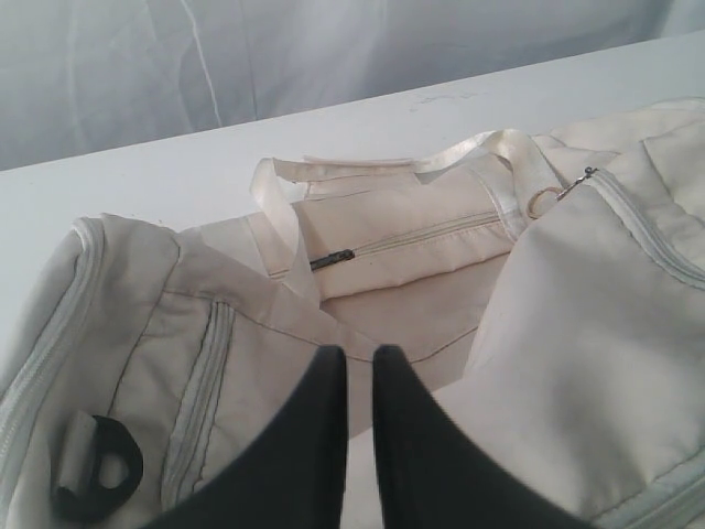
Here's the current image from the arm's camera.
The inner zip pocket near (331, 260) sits 44 cm from the camera.
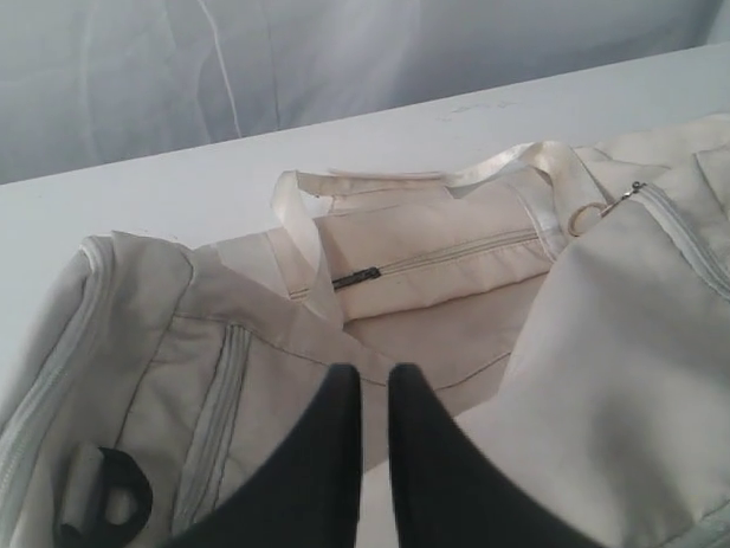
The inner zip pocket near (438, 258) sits 45 cm from the camera.
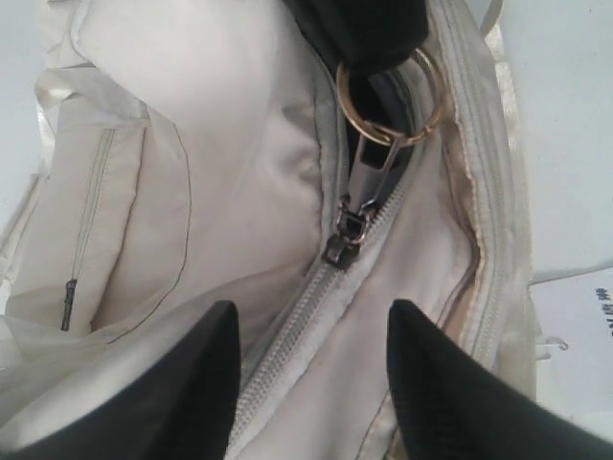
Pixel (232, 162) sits 32 cm from the camera.
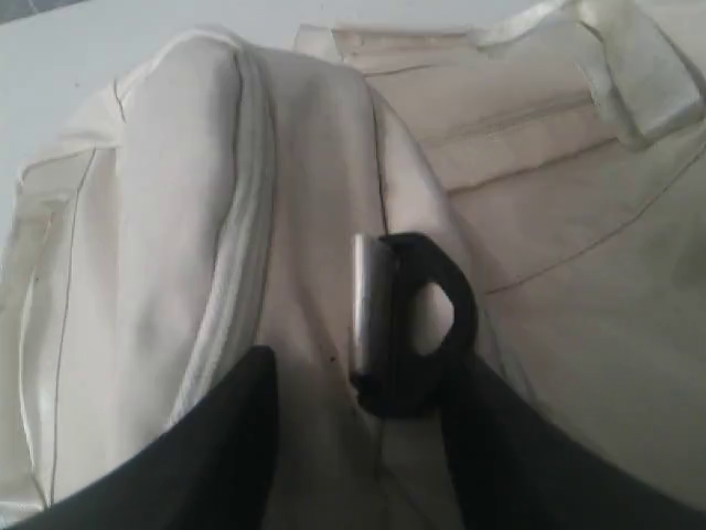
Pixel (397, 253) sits 13 cm from the camera.
